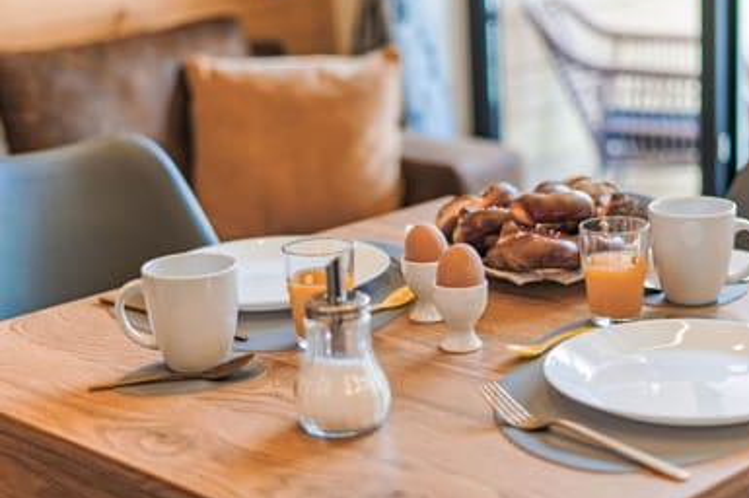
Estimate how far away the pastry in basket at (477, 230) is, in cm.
185.2
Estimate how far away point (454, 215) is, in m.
1.912
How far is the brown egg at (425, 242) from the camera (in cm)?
170.8
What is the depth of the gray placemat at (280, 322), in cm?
173.4
